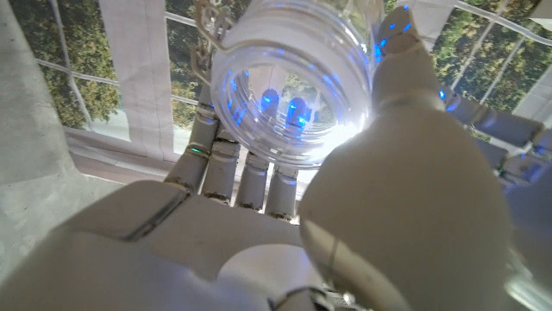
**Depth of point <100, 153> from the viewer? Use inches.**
27.7

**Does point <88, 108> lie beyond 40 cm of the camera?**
Yes

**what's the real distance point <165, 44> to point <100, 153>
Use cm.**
47.2

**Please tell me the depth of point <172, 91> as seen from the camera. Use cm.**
58.8

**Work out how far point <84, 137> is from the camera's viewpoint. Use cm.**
67.9

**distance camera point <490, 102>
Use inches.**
24.1

